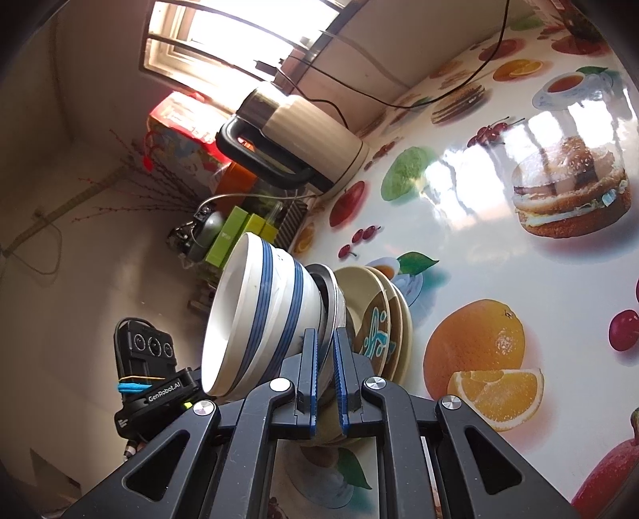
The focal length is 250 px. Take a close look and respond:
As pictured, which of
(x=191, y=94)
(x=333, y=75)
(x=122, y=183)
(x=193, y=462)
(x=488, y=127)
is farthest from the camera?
(x=122, y=183)

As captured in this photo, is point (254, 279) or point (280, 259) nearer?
point (254, 279)

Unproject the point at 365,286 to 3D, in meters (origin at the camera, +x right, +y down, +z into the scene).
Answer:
(0.033, 0.011, 0.172)

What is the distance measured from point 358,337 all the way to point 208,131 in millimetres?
663

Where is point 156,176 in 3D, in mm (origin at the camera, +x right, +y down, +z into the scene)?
(-681, -398, 810)

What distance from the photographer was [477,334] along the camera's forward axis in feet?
0.372

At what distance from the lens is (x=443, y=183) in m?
0.194

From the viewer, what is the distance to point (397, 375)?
127mm

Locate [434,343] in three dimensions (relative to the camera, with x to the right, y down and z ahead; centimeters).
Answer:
(7.2, 4.5, 13.7)

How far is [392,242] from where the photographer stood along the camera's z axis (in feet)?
0.736

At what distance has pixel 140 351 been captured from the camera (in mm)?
191

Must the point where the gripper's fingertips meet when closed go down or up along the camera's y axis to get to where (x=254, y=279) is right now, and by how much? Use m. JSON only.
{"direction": "up", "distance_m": 0.032}

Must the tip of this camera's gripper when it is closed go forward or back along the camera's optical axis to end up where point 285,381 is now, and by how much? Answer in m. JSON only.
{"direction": "back", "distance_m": 0.047}

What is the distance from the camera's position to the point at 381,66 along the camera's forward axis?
37.1 centimetres

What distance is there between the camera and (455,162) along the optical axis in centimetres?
19.2

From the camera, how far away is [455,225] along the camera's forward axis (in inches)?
6.44

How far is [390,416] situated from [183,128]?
0.728 metres

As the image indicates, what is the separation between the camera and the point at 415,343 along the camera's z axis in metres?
0.150

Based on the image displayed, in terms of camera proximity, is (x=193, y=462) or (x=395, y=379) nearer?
(x=193, y=462)

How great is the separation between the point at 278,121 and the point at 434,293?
35.3 centimetres

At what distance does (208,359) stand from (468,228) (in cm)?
22.0

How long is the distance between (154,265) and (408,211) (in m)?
1.140

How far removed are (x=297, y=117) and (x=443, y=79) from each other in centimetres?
26.9

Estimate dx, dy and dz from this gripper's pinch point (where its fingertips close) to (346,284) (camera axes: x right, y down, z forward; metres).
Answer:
(0.021, -0.026, 0.067)

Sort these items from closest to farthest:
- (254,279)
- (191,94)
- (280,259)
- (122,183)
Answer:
(254,279) → (280,259) → (191,94) → (122,183)

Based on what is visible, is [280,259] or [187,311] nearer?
[280,259]

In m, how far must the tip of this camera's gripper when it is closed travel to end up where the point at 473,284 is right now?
0.099
